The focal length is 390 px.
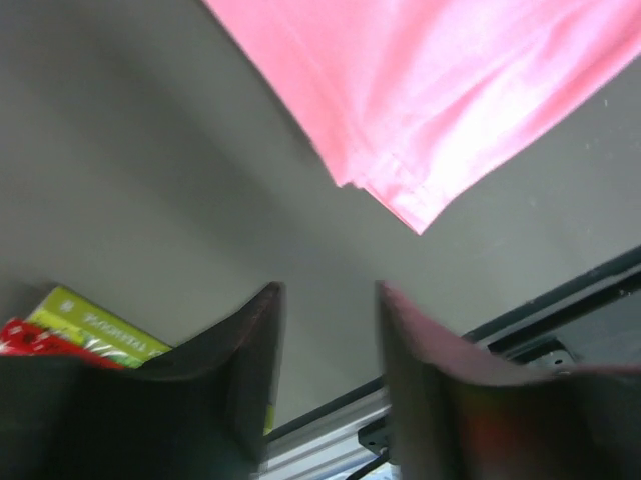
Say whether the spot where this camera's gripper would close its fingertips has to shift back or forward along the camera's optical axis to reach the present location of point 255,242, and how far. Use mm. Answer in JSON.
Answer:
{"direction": "forward", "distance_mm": 95}

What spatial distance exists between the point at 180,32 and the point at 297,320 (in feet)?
0.63

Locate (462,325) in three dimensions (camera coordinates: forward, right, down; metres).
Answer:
(0.292, 0.102, 0.064)

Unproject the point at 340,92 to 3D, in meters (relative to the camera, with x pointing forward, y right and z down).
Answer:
(0.192, 0.007, -0.073)

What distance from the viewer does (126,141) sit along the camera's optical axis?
8.05 inches

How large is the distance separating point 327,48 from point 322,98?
0.02m

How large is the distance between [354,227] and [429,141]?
0.218 ft

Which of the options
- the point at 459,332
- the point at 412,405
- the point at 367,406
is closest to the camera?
the point at 412,405

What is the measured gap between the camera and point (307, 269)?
25.7 centimetres

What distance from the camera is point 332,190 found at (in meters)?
0.22

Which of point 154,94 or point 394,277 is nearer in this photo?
point 154,94

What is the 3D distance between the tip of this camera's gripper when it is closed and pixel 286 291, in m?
0.12

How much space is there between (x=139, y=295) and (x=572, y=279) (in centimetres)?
29.9

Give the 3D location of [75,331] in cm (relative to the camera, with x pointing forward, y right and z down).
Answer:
(25.1, -16.2, 5.9)

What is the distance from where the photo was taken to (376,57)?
18.3cm

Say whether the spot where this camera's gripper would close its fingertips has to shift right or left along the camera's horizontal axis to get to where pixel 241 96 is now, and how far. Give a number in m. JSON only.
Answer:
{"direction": "left", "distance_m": 0.042}

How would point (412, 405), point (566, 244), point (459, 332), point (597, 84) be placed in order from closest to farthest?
point (412, 405) → point (597, 84) → point (566, 244) → point (459, 332)

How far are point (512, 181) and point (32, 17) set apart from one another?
251 mm

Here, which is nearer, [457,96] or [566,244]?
[457,96]

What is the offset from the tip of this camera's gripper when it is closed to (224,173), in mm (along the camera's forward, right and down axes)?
(67, -57, -56)

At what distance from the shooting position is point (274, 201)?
227mm

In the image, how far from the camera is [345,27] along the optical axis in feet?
0.57

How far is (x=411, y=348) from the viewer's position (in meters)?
0.08

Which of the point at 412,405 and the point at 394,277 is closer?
the point at 412,405

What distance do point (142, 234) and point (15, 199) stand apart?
71mm

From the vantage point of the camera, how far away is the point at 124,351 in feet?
0.87

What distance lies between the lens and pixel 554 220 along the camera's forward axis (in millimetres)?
239
